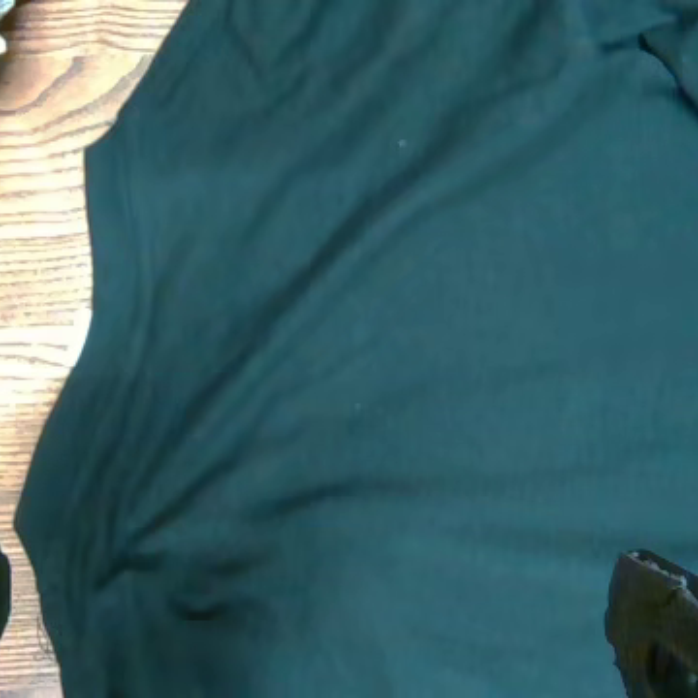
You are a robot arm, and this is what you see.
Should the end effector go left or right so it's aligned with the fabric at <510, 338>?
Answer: Right.
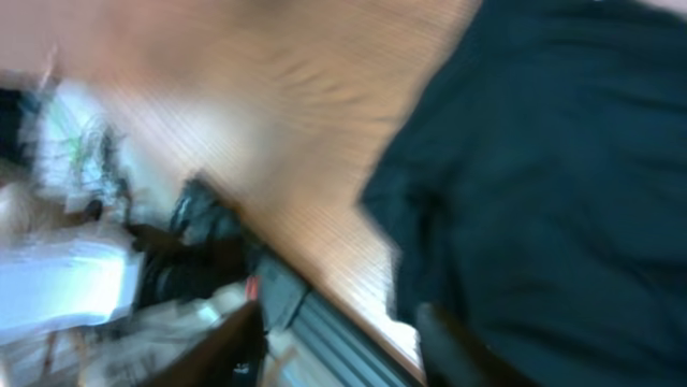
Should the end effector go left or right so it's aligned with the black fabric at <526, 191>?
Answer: Right.
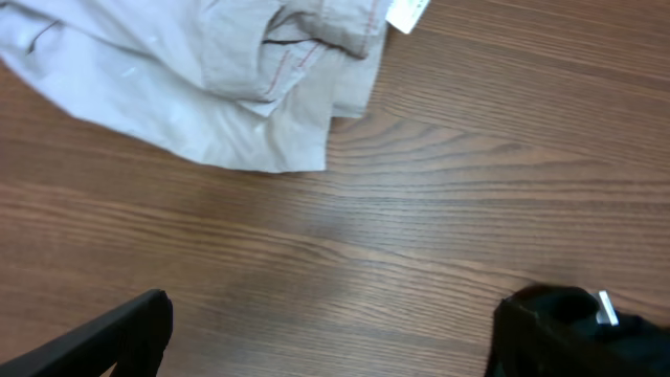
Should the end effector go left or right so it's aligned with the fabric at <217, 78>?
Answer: Left.
